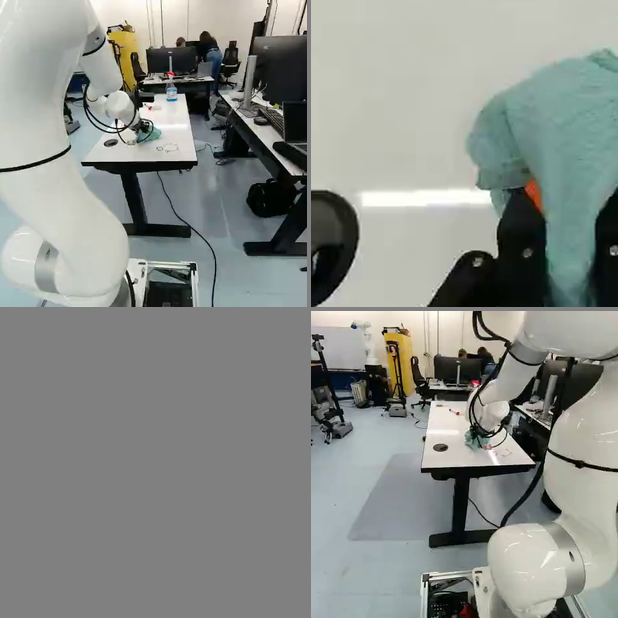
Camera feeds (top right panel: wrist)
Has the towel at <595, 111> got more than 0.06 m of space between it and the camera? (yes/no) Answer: Yes
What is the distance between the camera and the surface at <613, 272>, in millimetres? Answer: About 112 mm
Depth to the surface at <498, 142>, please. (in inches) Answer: About 6.5 in
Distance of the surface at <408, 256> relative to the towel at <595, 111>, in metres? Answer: About 0.178 m
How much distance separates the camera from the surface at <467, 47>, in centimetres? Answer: About 31.2 cm
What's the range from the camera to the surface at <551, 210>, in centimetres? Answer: About 13.3 cm
